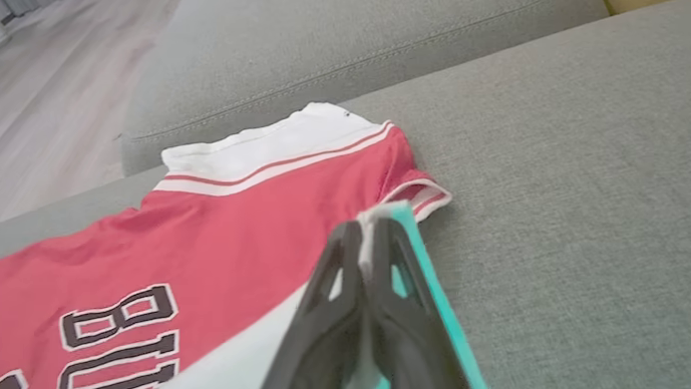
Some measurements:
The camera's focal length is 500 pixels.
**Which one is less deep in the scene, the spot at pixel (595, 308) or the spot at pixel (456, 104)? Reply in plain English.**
Checking the spot at pixel (595, 308) against the spot at pixel (456, 104), the one with less depth is the spot at pixel (595, 308).

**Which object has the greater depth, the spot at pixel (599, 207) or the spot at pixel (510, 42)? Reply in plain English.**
When the spot at pixel (599, 207) and the spot at pixel (510, 42) are compared by camera distance, the farther is the spot at pixel (510, 42).

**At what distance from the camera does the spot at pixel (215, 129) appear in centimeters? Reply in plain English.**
The spot at pixel (215, 129) has a depth from the camera of 52.4cm.

